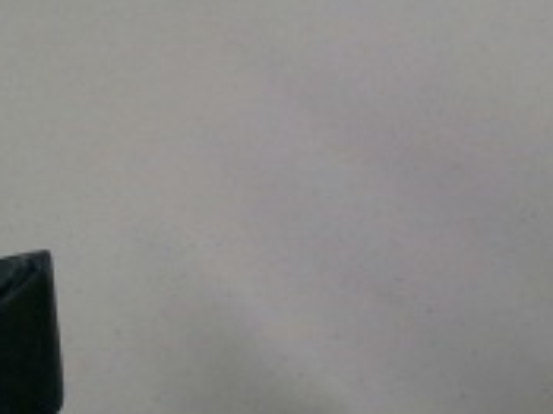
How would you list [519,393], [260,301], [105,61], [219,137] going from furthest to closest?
[105,61] > [219,137] > [260,301] > [519,393]

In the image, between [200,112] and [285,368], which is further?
[200,112]

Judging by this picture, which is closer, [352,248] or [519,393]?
[519,393]

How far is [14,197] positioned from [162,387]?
0.215ft

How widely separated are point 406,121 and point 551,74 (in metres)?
0.036

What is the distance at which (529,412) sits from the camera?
0.120m

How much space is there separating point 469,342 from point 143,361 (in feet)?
0.215

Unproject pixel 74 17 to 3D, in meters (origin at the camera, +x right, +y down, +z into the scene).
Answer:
(-0.058, -0.055, 0.204)

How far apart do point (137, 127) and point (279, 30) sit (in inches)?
1.80

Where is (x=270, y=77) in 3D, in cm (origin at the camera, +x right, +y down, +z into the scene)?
(-0.1, -3.3, 17.6)

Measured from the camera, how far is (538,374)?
0.404 ft

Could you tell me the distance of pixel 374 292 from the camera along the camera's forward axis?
0.139 meters

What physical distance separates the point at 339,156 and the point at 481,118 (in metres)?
0.034

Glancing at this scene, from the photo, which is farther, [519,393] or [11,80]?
[11,80]

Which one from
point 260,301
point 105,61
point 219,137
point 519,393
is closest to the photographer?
point 519,393

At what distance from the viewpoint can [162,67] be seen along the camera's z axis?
186 mm

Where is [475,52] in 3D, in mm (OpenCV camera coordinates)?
(49, -38, 166)

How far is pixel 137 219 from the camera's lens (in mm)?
161

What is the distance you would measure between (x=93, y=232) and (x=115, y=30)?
0.066 m

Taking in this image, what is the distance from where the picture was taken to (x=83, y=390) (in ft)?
0.464

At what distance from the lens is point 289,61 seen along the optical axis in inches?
6.99

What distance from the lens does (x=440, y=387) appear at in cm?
12.6

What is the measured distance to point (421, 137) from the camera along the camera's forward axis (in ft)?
0.513
